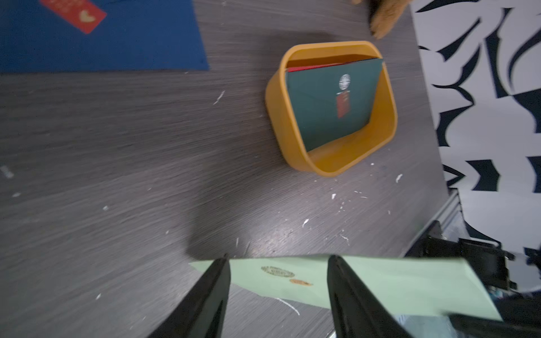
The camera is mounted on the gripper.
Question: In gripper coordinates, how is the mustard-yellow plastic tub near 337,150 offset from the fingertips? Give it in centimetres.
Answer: right: 11.0 centimeters, down: 4.3 centimeters, forward: 24.2 centimeters

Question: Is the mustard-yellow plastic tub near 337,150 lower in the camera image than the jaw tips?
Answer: no

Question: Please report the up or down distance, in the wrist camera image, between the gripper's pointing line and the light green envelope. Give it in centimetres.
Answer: down: 1.9 centimeters

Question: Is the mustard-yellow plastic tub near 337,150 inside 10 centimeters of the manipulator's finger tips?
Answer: no

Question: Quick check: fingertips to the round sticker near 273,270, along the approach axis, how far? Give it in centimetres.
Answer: 3.1 centimeters

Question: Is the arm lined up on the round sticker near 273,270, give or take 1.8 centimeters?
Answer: no

